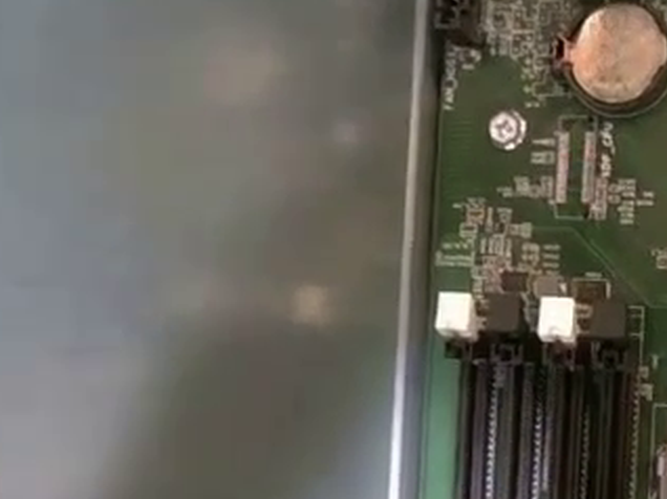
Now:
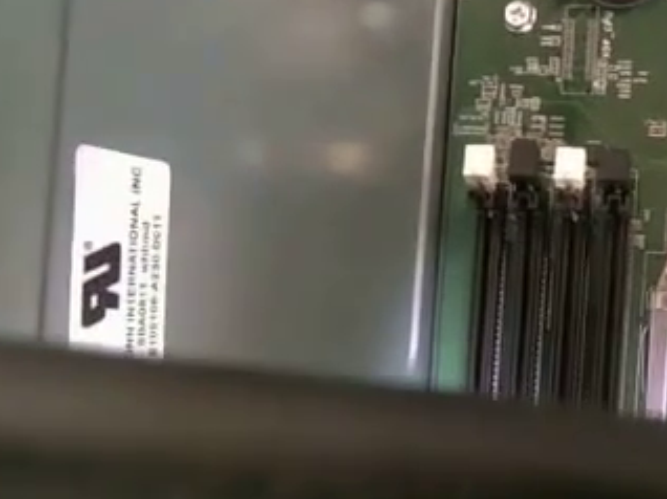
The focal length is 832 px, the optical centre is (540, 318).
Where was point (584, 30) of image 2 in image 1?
[580, 144]
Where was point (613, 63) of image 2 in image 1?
[614, 183]
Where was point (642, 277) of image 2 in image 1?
[651, 433]
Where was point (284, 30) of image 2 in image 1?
[172, 227]
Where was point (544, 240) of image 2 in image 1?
[535, 391]
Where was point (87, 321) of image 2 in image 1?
out of view
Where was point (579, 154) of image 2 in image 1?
[568, 304]
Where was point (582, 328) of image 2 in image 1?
[580, 493]
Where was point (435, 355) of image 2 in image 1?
out of view
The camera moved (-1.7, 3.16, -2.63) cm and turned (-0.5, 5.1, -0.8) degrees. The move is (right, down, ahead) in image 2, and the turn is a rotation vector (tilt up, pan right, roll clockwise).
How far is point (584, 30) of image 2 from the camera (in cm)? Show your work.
In image 1: (580, 144)
Lens distortion: small
Without the rotation = (580, 144) rotated by (0.5, -5.1, 0.8) degrees = (508, 137)
Parallax in y = 137 - 30 = 107 px
Pixels from centre = 137 - 318 = -181 px
Depth = (focal length × move down - pixels from centre × move ahead) / parallax = (832 × 3.16 - (-181) × (-2.63)) / 107 = (2629.12 - 476.03) / 107 = 2153.09 / 107 = 20.1 cm
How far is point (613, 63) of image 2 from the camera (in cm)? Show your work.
In image 1: (614, 183)
Lens distortion: small
Without the rotation = (614, 183) rotated by (0.5, -5.1, 0.8) degrees = (542, 177)
Parallax in y = 177 - 63 = 114 px
Pixels from centre = 177 - 318 = -141 px
Depth = (focal length × move down - pixels from centre × move ahead) / parallax = (832 × 3.16 - (-141) × (-2.63)) / 114 = (2629.12 - 370.83) / 114 = 2258.29 / 114 = 19.8 cm
